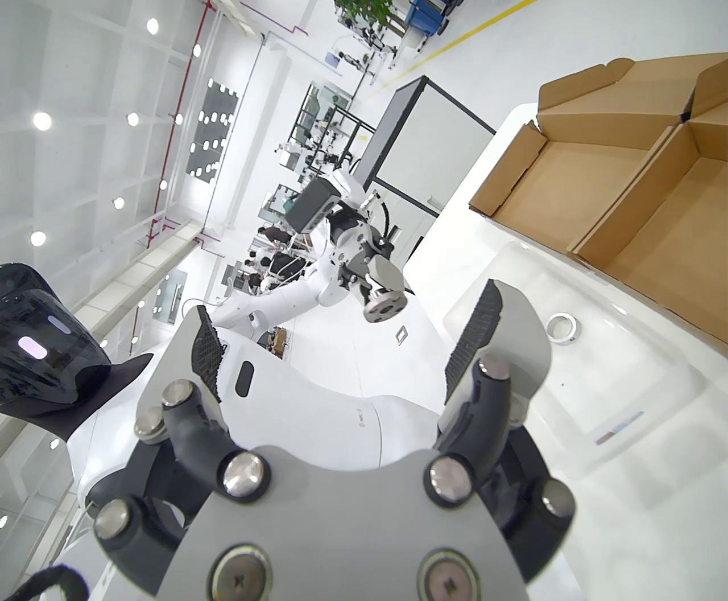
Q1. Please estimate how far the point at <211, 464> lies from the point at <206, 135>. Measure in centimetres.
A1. 656

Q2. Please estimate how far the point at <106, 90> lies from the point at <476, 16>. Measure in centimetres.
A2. 480

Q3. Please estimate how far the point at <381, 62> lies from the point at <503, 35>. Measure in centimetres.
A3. 321

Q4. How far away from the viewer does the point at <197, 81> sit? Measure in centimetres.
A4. 460

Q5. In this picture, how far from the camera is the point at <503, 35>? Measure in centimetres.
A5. 231

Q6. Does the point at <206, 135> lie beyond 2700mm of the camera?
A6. yes

